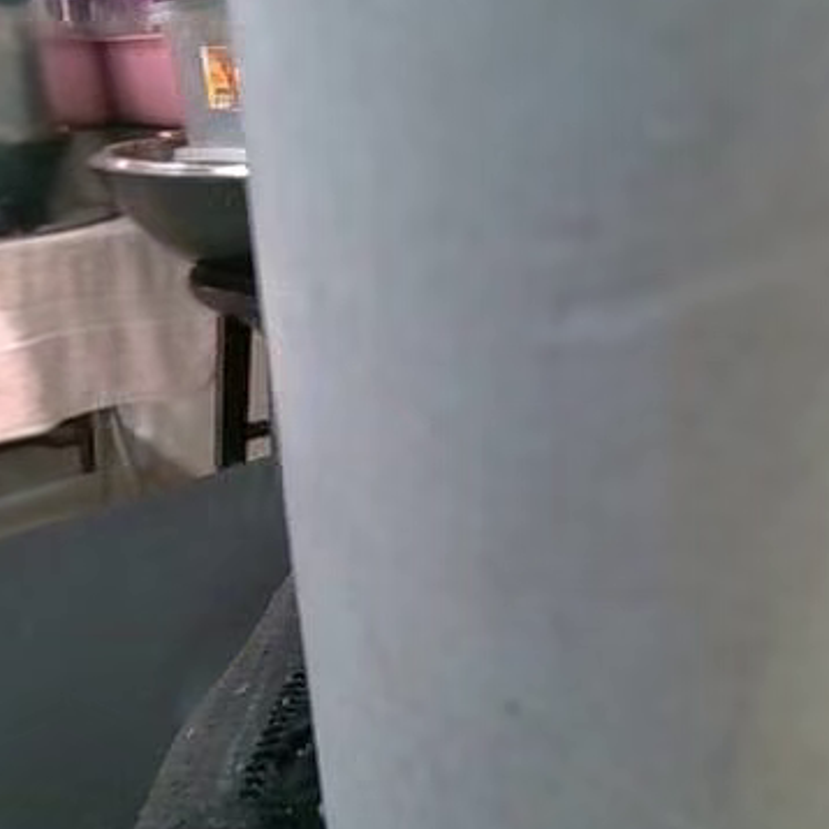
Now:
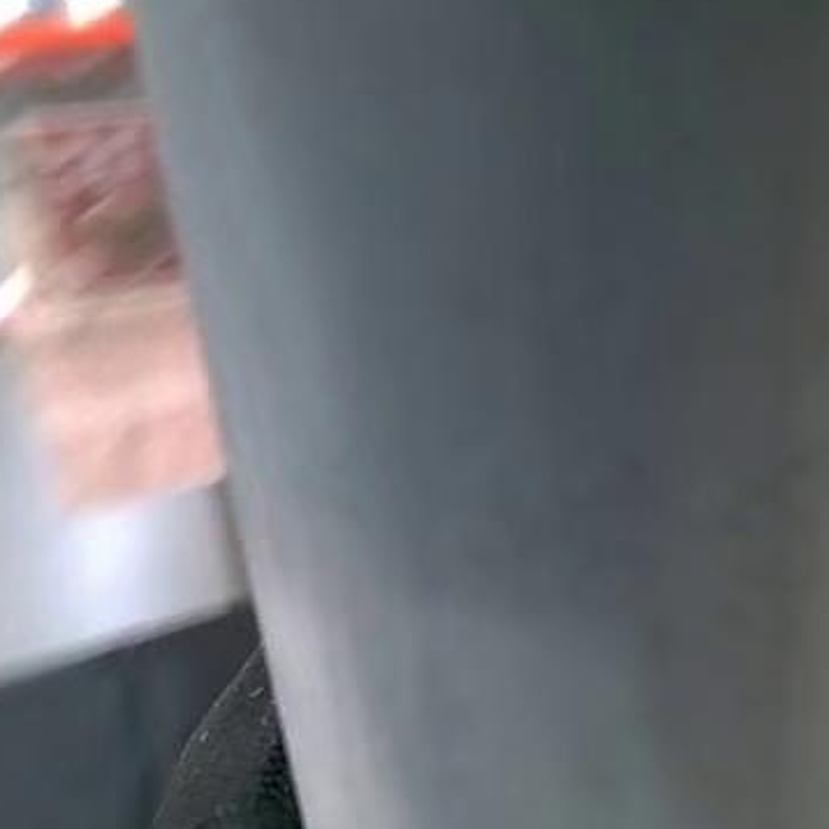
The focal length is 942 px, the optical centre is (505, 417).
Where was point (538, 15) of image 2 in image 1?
out of view
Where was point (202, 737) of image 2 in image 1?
on the gripper
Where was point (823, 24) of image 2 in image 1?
out of view
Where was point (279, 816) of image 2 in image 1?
on the gripper
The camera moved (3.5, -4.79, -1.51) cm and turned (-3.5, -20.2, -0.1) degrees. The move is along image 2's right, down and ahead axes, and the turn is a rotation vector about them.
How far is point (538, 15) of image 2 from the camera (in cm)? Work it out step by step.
In image 1: out of view, so can't triangulate
Estimated depth: about 4.0 cm
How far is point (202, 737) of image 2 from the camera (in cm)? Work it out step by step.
In image 1: it moves with the camera, so can't triangulate
Estimated depth: about 7.3 cm
